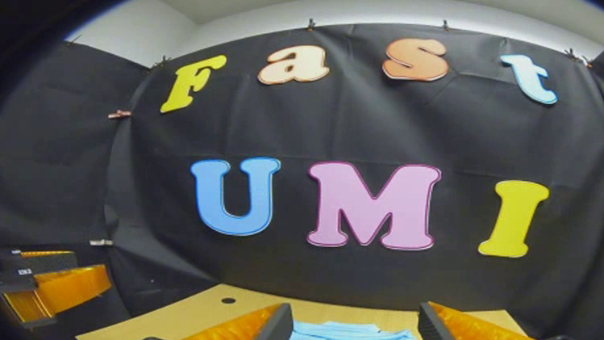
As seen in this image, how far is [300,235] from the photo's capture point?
0.758m

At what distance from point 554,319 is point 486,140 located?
81.7 cm

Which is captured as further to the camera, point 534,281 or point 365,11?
point 365,11

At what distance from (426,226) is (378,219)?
0.139 meters

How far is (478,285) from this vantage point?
0.570m

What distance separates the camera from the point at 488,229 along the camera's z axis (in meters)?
0.566

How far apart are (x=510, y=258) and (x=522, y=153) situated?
0.365m

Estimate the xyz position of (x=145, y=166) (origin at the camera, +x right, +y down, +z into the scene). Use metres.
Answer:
(-0.655, -0.041, 0.933)

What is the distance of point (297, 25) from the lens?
0.945 m

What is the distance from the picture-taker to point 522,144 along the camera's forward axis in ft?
1.753

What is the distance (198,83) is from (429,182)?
0.917 meters

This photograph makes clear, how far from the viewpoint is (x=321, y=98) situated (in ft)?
2.480

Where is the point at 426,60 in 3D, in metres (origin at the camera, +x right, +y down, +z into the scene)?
(0.360, -0.405, 0.670)

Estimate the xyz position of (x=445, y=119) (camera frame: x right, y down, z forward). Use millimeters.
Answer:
(384, -171, 621)

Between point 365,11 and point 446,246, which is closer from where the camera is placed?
point 446,246

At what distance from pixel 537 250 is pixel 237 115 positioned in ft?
3.567

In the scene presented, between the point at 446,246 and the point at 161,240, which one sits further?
the point at 161,240

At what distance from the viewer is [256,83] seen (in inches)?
33.02

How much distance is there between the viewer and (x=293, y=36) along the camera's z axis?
0.851m

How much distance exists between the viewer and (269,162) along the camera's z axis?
2.569 ft

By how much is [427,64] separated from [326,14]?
539 mm
